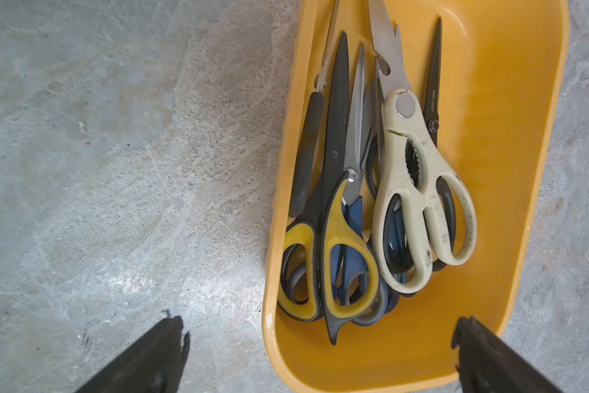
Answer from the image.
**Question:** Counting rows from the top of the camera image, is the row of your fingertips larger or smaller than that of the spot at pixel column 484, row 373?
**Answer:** smaller

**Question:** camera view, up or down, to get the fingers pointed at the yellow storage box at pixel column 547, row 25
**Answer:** up

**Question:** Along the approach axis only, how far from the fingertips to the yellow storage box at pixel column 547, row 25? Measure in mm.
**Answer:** 125

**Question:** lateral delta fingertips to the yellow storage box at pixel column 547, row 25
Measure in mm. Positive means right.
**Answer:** 133

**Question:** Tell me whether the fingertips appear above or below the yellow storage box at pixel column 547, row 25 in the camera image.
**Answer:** below

